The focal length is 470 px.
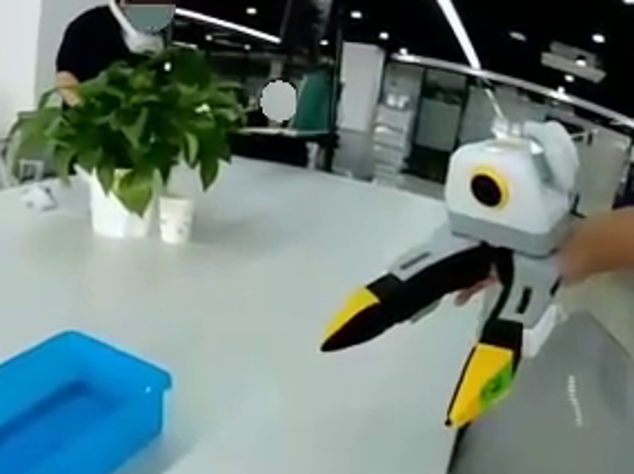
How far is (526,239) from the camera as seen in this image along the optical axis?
276mm

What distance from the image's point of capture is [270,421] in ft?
1.239

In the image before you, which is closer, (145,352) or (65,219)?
(145,352)

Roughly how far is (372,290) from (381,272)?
1.700ft

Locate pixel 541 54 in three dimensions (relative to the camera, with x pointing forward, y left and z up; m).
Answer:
(5.073, -2.803, 2.394)

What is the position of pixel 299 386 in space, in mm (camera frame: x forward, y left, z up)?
(439, 16, -144)

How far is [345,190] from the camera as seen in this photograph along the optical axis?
1.580 m

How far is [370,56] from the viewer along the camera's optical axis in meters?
5.996

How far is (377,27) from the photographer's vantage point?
5.740 m

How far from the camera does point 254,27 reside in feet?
16.636

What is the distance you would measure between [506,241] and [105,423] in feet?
0.951

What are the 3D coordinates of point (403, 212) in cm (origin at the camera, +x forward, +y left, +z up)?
(141.3, -26.2, 8.0)

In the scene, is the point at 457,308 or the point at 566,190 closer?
the point at 566,190

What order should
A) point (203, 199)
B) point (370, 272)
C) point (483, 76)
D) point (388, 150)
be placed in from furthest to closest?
point (388, 150) → point (483, 76) → point (203, 199) → point (370, 272)

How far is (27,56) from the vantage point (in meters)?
2.587

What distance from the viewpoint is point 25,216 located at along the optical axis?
0.848 metres

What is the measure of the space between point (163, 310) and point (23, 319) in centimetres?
17.2

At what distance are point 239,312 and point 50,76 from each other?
2.998 meters

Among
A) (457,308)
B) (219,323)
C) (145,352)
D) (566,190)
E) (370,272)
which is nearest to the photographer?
(566,190)

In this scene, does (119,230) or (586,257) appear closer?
(586,257)

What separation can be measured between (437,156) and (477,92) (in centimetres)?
104.7

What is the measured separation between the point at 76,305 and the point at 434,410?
0.431m

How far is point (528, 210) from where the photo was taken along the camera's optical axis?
0.876ft
